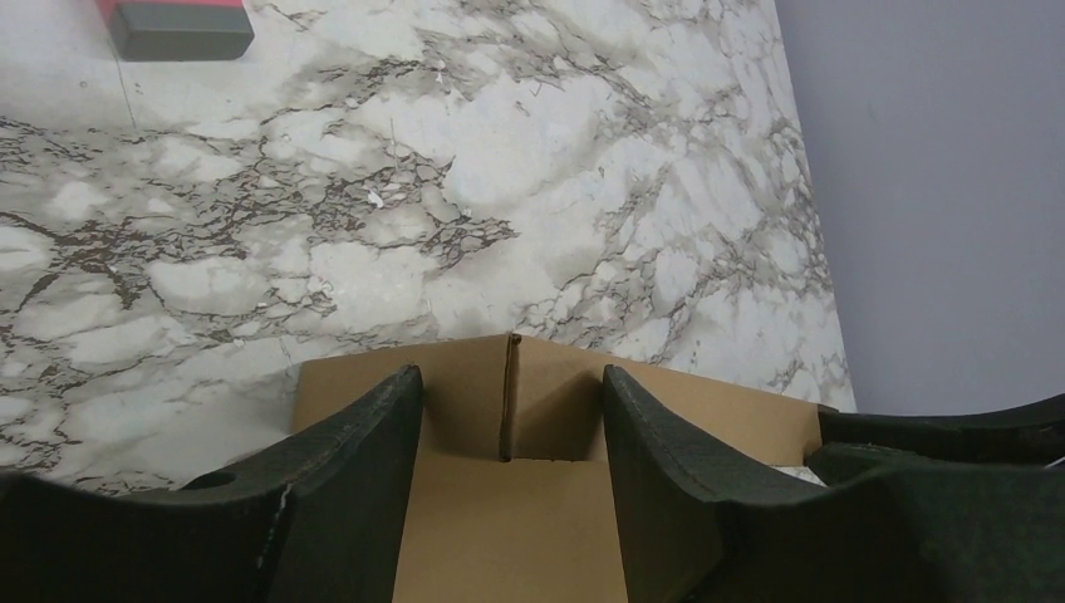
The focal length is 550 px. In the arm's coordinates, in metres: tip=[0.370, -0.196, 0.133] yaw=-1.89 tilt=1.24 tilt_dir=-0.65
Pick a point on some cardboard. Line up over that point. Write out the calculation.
Cardboard: at (523, 373)
Going straight down, the gripper lands at: (511, 376)
Offset right in the image ≈ -0.012 m, after correcting for the viewing angle (in raw pixels, the point is right of the landing spot)
Offset up in the image ≈ -0.002 m
Image right, in the arm's axes = (cos(yaw), sin(yaw)) = (cos(-1.89), sin(-1.89)) = (-0.314, -0.949)
Image up, in the arm's axes = (-sin(yaw), cos(yaw)) = (0.949, -0.314)
Move = offset right × image right + offset up × image up = -0.012 × (-0.314, -0.949) + (-0.002) × (0.949, -0.314) = (0.002, 0.012) m
Target = tip + move = (0.370, -0.196) + (0.002, 0.012) = (0.372, -0.184) m
Distance to move = √(0.002² + 0.012²) = 0.012 m
Lined up already (within 0.02 m)? 0.012 < 0.02, so yes
